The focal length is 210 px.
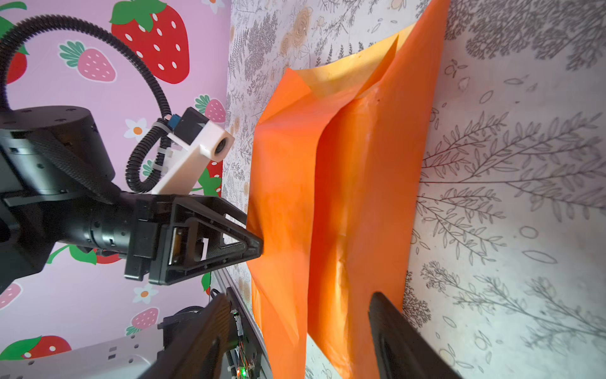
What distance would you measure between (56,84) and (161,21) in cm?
27.2

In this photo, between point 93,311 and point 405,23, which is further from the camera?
point 93,311

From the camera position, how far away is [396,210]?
139 mm

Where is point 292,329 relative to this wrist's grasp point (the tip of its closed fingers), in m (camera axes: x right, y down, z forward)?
(-0.004, 0.051, 0.065)

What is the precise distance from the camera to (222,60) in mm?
637

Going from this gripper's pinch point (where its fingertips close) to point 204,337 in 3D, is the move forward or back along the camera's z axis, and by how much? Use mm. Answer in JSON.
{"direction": "back", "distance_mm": 23}

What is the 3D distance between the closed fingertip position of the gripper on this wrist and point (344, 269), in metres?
0.038

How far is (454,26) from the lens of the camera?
0.138 meters

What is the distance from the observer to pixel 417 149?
139mm

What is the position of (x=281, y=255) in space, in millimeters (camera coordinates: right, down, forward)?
(-14, 52, 167)

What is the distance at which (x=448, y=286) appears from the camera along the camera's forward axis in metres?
0.139

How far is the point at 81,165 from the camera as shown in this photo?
0.172m

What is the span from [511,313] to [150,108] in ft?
2.379

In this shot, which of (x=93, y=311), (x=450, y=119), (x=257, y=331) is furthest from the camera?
(x=93, y=311)

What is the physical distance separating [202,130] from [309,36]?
0.593 feet

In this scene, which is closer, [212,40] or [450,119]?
[450,119]

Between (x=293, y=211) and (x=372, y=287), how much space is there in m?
0.068

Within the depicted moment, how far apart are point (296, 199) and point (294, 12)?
0.287 meters

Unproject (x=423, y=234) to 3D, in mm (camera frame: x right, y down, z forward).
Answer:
(89, 33, 153)

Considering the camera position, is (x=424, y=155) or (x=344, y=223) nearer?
(x=344, y=223)

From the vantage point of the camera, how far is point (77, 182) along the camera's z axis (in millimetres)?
177

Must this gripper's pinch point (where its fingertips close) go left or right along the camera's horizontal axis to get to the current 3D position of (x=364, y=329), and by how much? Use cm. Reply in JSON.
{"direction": "right", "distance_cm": 4.1}

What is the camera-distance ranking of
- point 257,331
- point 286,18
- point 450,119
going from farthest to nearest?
point 257,331 → point 286,18 → point 450,119

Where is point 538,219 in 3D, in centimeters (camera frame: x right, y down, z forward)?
(12.0, 1.7, 10.7)

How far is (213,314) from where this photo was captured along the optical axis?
0.080m

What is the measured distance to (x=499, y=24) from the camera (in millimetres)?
120

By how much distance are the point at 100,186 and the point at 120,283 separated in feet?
1.892
